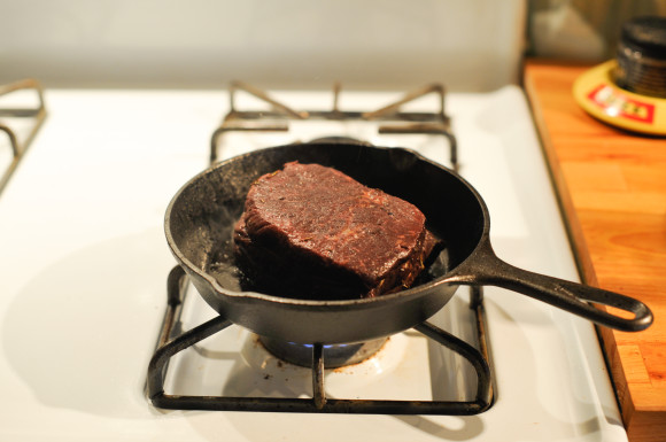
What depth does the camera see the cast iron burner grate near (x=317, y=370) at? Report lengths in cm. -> Somewhere near 71.8 centimeters.
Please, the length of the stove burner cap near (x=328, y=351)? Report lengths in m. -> It measures roughly 0.089 meters.
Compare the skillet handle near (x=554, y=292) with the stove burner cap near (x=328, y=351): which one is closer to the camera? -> The skillet handle is closer to the camera.
